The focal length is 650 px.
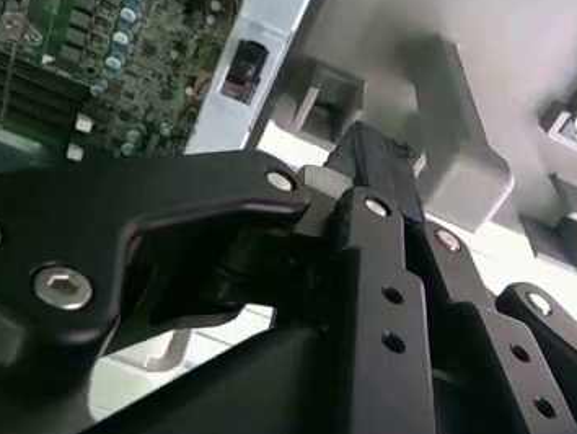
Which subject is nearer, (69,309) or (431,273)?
(69,309)

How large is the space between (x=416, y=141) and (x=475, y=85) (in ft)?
0.154

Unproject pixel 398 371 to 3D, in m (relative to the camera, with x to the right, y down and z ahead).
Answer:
(0.013, 0.019, 0.078)

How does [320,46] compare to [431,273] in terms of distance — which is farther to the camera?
[320,46]

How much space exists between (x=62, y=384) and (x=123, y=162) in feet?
0.122

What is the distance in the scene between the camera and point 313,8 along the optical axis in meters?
0.339

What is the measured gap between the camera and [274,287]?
0.369ft

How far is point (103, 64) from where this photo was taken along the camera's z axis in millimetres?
357

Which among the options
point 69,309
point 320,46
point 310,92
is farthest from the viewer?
point 320,46

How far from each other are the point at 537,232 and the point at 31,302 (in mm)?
372

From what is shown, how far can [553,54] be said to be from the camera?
34.3 centimetres

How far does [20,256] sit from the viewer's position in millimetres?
74

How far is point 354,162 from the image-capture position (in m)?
0.147

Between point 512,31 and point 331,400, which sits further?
point 512,31

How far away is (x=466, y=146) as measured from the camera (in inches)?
9.36

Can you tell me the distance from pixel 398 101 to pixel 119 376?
0.210 m

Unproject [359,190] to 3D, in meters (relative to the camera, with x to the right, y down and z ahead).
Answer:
(0.014, -0.005, 0.124)

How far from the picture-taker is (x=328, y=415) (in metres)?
0.072

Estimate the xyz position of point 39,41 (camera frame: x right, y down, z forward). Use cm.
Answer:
(-13.4, -9.5, 35.1)

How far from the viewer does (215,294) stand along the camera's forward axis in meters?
0.108

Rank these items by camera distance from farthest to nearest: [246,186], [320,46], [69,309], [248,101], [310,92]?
1. [320,46]
2. [310,92]
3. [248,101]
4. [246,186]
5. [69,309]

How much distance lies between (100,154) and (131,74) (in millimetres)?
55

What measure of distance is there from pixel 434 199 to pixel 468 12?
146 mm
